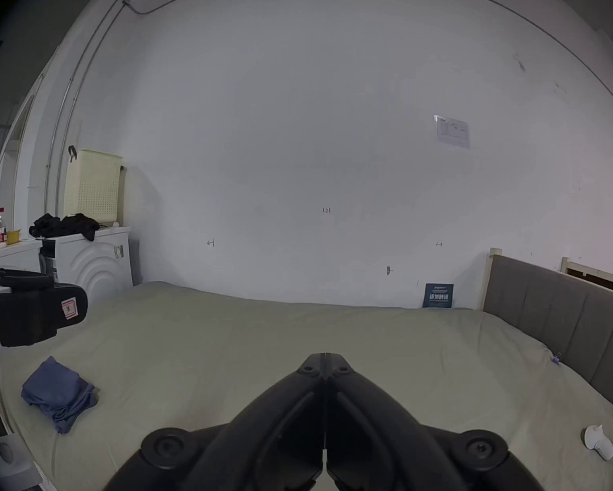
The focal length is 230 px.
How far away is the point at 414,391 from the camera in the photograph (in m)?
0.444

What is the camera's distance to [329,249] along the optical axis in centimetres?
112.6

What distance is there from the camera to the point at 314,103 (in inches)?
41.53

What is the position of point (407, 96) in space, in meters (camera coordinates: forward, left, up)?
(0.978, -0.523, 0.823)

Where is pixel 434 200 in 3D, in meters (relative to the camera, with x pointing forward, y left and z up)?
(1.026, -0.650, 0.242)

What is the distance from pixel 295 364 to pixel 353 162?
3.066ft

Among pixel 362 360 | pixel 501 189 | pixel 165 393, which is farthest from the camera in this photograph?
pixel 501 189

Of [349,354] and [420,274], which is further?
[420,274]

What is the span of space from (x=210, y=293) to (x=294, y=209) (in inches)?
24.89

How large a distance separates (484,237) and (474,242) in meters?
0.080

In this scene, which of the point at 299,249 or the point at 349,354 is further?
the point at 299,249

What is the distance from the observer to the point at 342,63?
100.3 cm

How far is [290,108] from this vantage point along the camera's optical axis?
1.075 meters

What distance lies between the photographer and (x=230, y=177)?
1159mm

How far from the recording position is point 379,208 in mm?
1071

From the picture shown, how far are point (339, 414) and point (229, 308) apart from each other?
0.991m

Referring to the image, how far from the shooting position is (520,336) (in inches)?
22.28

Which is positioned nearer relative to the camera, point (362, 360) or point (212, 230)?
point (362, 360)

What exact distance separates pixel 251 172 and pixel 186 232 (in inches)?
20.78

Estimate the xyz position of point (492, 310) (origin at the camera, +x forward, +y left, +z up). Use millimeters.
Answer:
(836, -922, -318)

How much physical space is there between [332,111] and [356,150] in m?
0.252

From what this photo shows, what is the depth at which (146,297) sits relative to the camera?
0.966 metres

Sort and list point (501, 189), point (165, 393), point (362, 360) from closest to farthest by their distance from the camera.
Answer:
point (165, 393) → point (362, 360) → point (501, 189)
